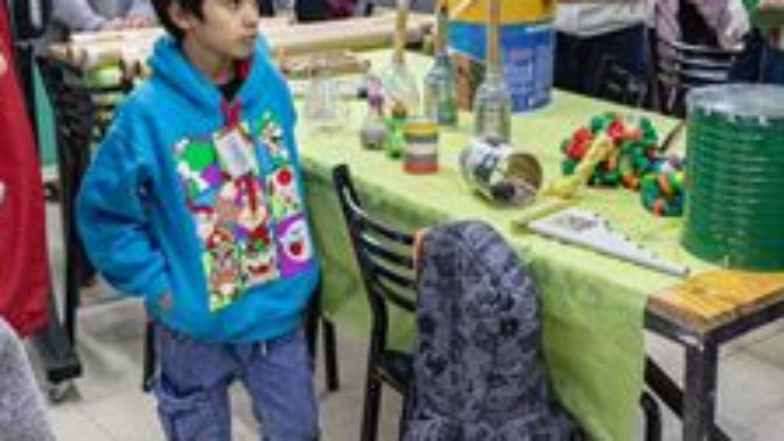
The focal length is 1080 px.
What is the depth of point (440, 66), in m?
2.494
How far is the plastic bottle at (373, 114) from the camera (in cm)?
238.3
